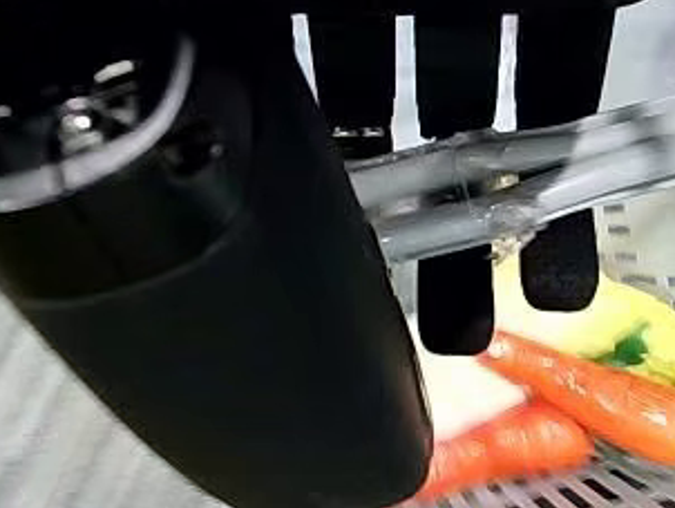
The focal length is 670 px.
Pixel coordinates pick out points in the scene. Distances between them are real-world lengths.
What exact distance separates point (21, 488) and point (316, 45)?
881 millimetres

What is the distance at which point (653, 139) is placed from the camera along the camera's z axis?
9.8 centimetres

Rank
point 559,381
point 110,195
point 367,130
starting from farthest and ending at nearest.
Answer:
point 559,381 > point 367,130 > point 110,195

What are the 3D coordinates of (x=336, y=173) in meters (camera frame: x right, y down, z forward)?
(0.000, -0.008, 0.065)

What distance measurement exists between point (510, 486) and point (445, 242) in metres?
0.335

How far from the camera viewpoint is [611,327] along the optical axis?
1.273 feet

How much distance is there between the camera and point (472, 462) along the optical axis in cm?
39.9

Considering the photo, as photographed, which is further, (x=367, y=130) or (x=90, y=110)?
(x=367, y=130)

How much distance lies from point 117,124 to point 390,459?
0.053 meters

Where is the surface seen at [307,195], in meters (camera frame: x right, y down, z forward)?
(-0.003, -0.005, 0.061)

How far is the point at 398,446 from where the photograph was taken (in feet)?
0.280

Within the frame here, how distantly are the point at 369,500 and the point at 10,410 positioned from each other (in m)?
0.891

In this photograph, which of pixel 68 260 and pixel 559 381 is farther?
pixel 559 381

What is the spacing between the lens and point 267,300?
63mm

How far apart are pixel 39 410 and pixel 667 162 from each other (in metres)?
0.879

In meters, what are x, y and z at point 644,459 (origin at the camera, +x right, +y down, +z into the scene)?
(0.168, 0.112, 0.359)

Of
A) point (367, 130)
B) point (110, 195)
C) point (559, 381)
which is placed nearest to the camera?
point (110, 195)

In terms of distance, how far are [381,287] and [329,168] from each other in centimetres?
1.6

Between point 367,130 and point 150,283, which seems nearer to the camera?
point 150,283

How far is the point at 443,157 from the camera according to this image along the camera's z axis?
0.311ft

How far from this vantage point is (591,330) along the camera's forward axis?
39.2 cm

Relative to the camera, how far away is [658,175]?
0.099m

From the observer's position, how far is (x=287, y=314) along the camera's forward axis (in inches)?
2.54
